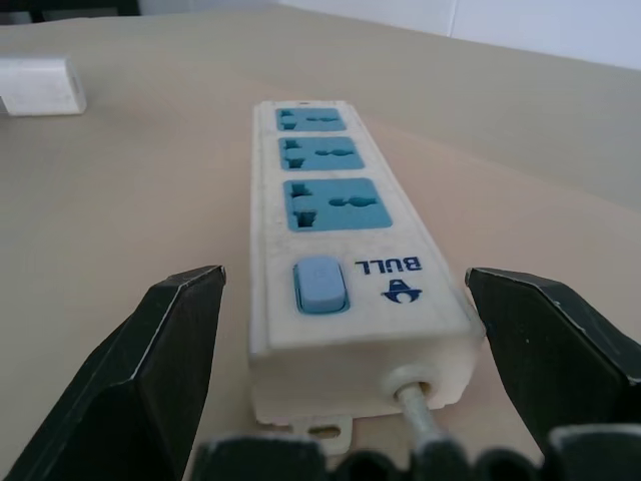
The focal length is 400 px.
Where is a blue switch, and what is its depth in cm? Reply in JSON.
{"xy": [322, 293], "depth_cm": 8.9}
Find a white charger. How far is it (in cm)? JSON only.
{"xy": [38, 85], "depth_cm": 27.8}
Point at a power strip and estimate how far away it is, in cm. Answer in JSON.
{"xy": [362, 315], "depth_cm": 8.8}
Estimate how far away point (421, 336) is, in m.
0.085
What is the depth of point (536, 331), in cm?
7.4
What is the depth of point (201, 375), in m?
0.083
